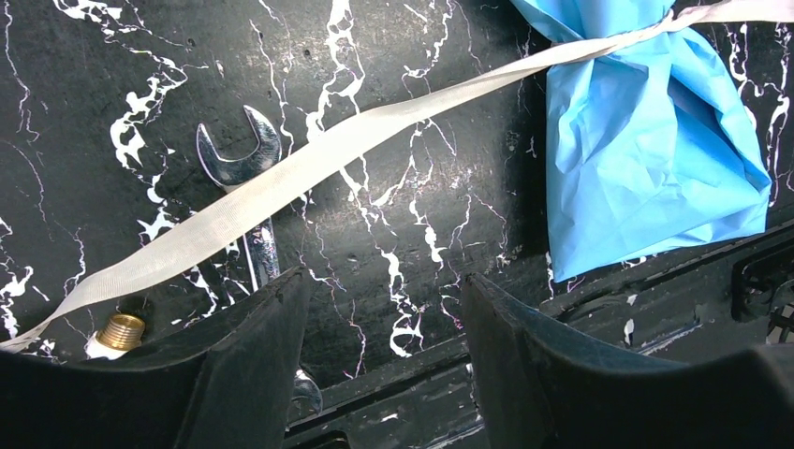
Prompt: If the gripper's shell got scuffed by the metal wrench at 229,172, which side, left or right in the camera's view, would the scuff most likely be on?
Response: Left

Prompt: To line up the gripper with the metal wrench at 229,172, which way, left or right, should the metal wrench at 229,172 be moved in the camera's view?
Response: Right

